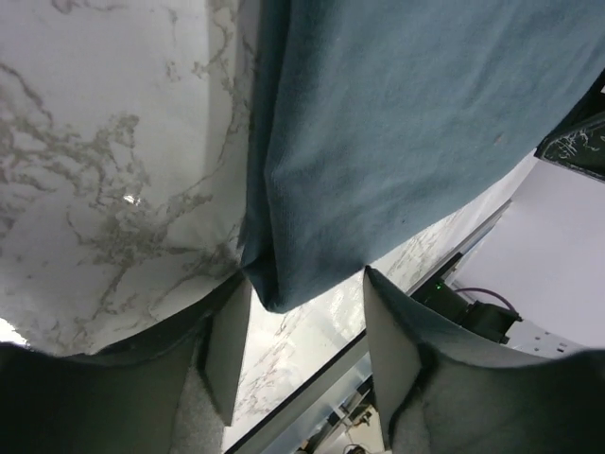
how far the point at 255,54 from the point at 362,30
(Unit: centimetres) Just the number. 2.5
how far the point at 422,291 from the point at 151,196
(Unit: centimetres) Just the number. 54.6
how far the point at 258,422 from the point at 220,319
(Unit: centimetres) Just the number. 33.1
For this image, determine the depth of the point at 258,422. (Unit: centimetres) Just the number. 37.6
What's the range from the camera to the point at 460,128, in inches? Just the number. 5.8
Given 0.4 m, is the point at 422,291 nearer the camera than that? No
